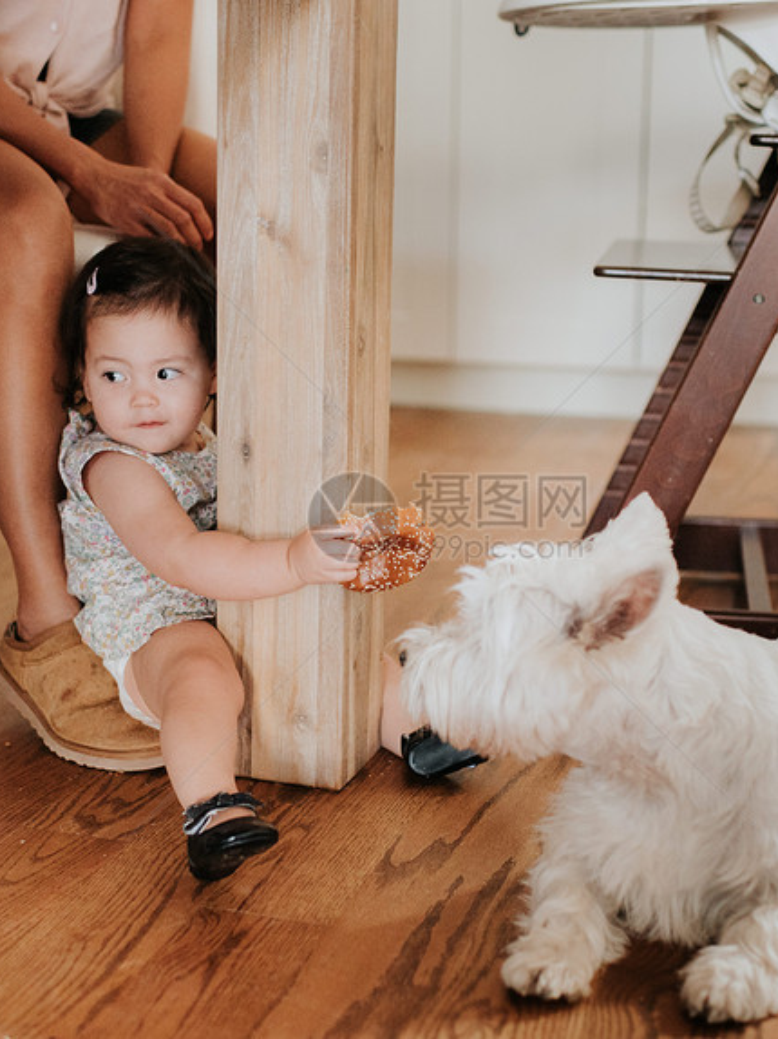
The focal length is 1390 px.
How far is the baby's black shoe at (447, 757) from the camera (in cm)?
126.9
